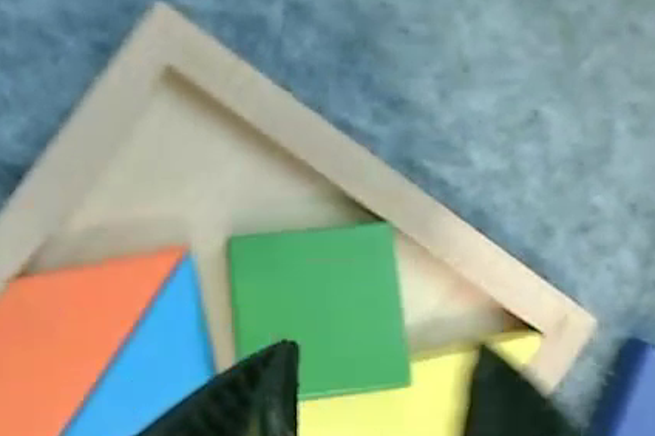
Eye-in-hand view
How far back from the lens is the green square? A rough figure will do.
approximately 0.15 metres

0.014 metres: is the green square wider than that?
yep

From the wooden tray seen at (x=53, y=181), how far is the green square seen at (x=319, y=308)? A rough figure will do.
approximately 0.06 metres

